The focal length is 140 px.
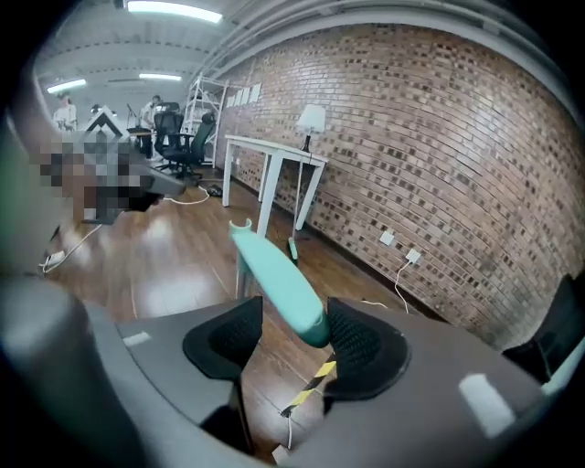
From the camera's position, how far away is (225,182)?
1338mm

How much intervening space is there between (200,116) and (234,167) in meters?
1.587

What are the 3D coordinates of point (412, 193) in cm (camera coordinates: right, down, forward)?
(83.8, -27.1, 78.7)

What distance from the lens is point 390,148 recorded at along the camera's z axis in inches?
31.48

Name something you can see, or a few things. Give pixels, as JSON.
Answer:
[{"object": "handle", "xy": [273, 273]}]

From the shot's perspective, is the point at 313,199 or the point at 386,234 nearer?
the point at 386,234

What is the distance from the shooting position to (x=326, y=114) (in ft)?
3.334

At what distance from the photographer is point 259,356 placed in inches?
18.22

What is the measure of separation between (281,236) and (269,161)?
3.075ft

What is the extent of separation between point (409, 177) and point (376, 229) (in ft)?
1.550

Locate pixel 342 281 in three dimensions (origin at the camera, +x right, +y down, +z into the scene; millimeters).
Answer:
(359, 392, 989)

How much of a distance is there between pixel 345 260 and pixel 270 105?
6.700 ft

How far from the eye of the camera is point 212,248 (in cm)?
91.1

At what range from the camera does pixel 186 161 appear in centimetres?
153.6

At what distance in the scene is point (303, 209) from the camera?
1349 millimetres

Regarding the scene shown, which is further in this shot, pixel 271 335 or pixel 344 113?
pixel 344 113

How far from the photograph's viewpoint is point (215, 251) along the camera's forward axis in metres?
0.896

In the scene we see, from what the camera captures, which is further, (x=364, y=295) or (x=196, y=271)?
(x=364, y=295)
